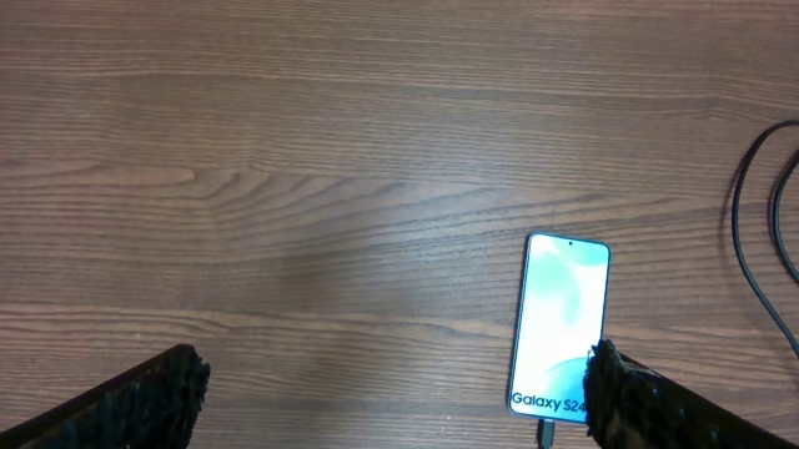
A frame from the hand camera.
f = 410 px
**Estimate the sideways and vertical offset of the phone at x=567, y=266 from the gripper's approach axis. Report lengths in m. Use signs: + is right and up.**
[0.15, -0.12]

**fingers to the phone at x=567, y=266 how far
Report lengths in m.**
0.30

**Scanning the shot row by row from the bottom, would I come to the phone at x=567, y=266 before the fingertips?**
no

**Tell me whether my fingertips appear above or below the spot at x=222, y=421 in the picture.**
above

